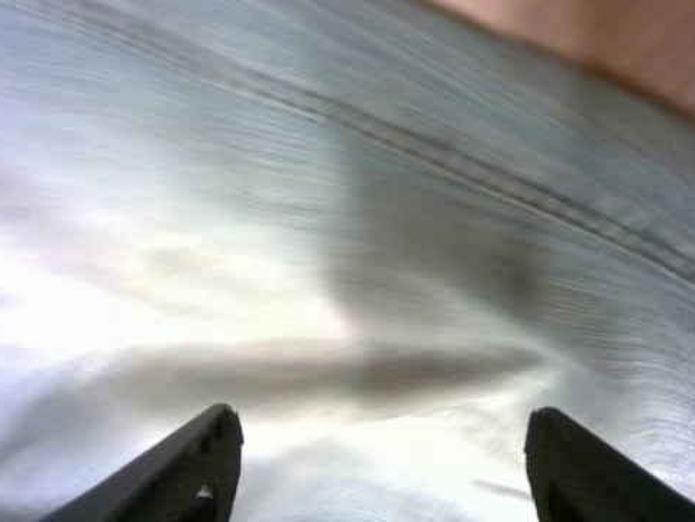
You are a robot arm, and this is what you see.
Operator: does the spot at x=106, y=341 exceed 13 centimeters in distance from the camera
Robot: Yes.
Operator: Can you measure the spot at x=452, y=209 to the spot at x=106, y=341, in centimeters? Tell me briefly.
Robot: Around 14.9 centimeters.
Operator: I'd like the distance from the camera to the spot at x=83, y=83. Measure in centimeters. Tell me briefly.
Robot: Roughly 13.1 centimeters from the viewpoint.
